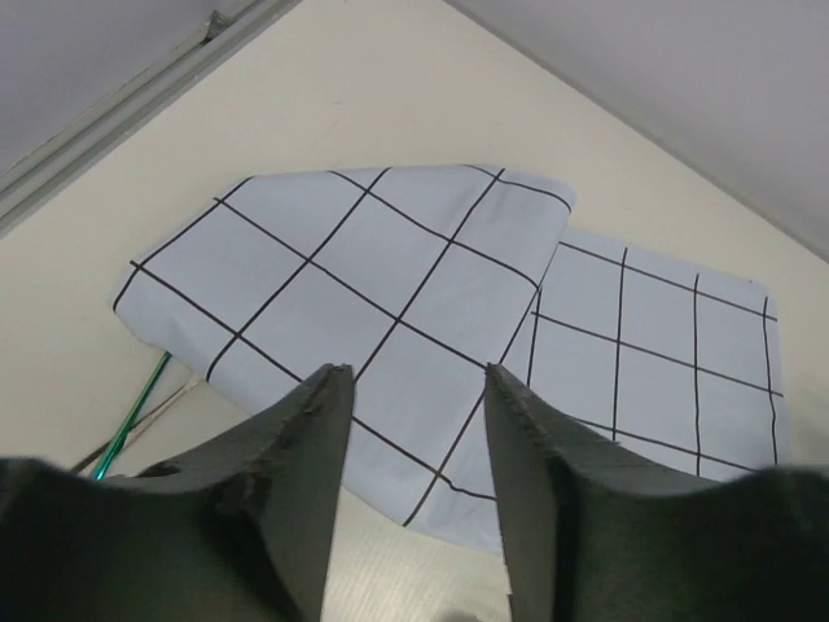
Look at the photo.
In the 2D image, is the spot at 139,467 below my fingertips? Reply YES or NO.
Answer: YES
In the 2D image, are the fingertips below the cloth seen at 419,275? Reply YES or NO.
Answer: YES
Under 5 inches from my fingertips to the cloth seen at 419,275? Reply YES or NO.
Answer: NO
